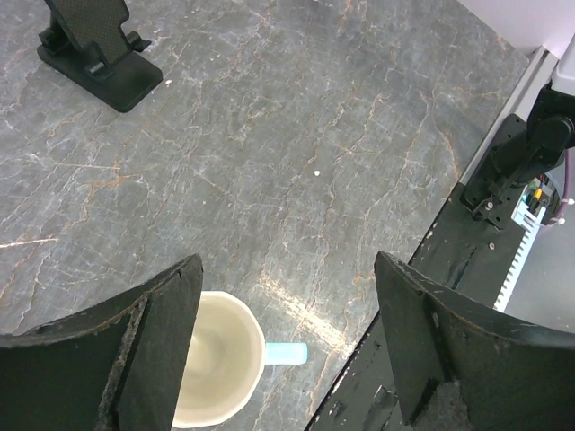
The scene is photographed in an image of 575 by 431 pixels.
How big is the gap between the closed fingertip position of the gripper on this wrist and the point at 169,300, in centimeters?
5.4

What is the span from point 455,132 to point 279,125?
0.262 metres

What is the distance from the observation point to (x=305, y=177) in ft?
1.357

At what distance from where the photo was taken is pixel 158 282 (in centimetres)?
10.9

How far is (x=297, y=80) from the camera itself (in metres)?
0.459

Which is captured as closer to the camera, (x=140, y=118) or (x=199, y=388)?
(x=199, y=388)

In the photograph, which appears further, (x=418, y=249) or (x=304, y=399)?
(x=418, y=249)

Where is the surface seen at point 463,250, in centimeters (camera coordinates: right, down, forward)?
(21.2, 4.1, 43.5)

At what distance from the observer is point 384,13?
0.551 metres

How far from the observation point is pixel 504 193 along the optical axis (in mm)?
464

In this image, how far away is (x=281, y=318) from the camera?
35.3cm

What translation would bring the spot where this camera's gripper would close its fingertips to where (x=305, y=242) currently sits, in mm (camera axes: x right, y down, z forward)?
(16, 10, 237)

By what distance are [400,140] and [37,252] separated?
428 millimetres

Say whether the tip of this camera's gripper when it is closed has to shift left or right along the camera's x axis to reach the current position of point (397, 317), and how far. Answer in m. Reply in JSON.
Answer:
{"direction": "right", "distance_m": 0.036}

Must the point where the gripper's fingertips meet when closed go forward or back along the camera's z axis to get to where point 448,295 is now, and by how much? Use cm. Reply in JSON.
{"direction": "back", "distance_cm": 5.5}

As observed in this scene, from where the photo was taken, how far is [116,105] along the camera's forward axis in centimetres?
37.6

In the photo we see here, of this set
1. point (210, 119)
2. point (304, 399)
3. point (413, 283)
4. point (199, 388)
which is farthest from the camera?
point (210, 119)

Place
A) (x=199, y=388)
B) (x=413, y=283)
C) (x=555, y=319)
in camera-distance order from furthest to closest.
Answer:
(x=555, y=319)
(x=199, y=388)
(x=413, y=283)

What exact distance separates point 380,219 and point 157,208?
25.1 centimetres

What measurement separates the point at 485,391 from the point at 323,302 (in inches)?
12.36

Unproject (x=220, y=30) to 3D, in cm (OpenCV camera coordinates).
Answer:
(-9.4, -24.3, 45.4)

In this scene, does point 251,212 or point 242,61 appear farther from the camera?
point 242,61

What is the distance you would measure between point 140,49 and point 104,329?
1.231ft

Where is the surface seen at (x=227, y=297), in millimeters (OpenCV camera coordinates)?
(-44, 54, 236)

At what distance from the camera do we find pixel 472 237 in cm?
44.5

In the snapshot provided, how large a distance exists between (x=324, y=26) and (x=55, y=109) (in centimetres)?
36.6

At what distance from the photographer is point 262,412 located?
1.049 feet
